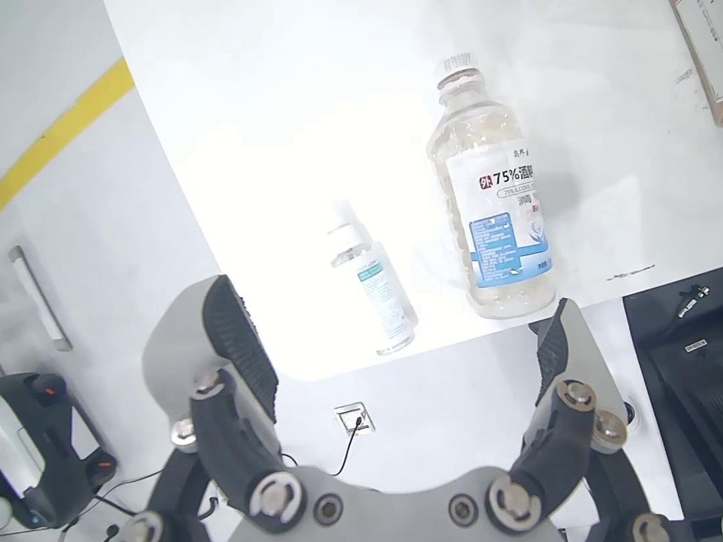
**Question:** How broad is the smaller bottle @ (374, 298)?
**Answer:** 4 centimetres

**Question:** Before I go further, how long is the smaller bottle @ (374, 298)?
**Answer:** 12 centimetres

